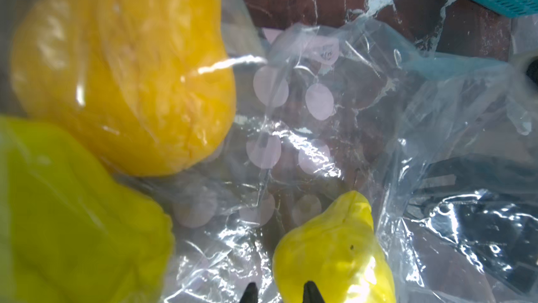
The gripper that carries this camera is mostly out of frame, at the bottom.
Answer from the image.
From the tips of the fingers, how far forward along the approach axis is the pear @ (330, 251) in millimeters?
approx. 27 millimetres
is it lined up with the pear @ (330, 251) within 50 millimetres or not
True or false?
true
